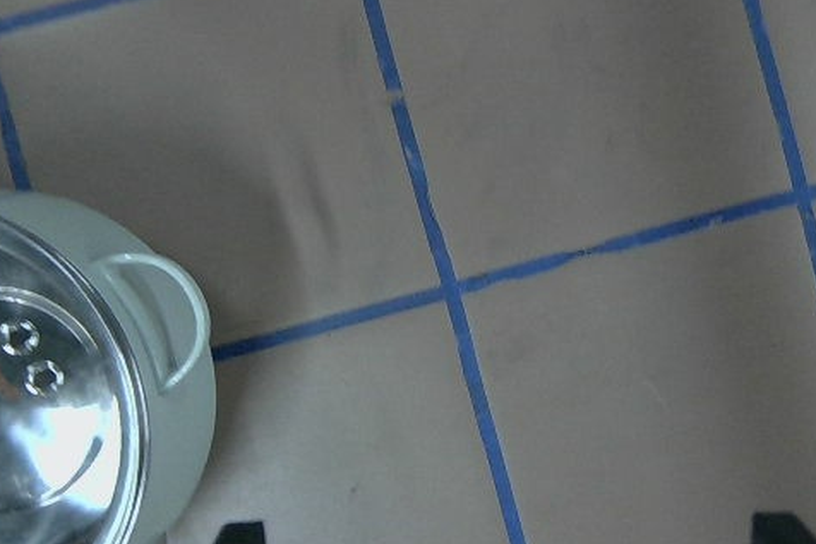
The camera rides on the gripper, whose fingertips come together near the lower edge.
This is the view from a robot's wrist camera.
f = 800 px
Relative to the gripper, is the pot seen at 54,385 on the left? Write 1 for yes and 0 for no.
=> 1
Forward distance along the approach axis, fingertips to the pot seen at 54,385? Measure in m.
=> 0.301 meters
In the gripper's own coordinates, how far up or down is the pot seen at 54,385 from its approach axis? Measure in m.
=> down 0.057 meters
